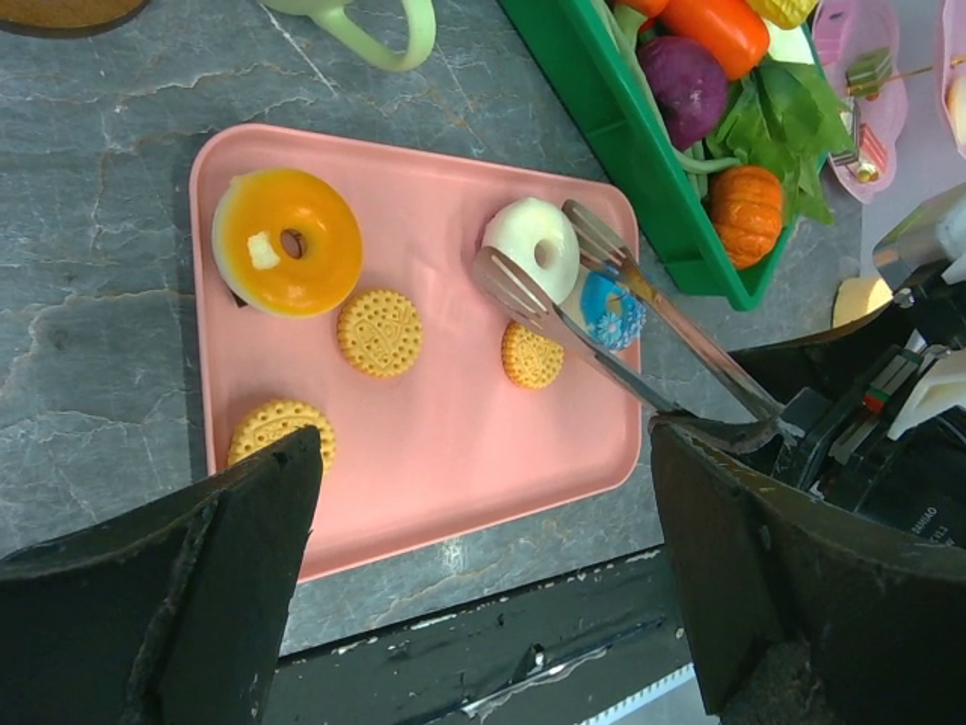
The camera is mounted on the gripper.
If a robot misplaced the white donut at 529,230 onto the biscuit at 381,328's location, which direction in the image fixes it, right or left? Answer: Right.
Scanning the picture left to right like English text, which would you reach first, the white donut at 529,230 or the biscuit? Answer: The biscuit.
